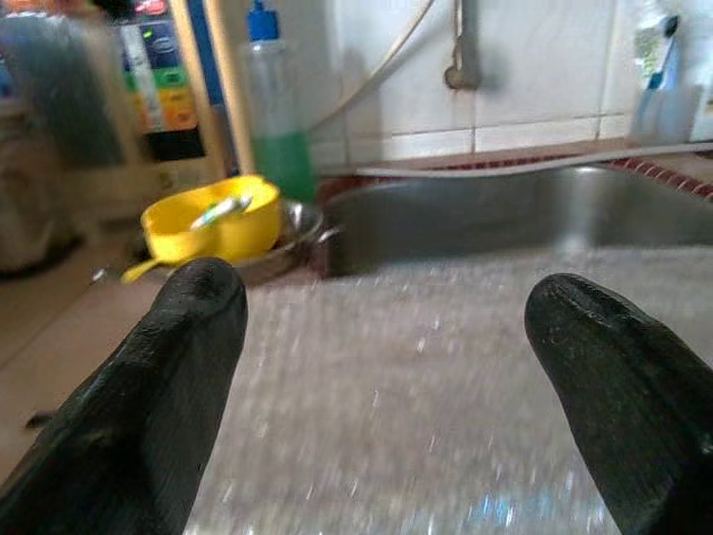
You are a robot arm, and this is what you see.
[request] Which is closer to where the photo was taken from, pixel (372, 310) or the yellow cup at (212, 222)?
[reply] pixel (372, 310)
[request] Give me the depth of pixel (274, 173). No need to be exact.
[reply] 501 mm
[request] What is the distance between the camera and pixel (652, 191)? No need to be exact.
[reply] 539 mm
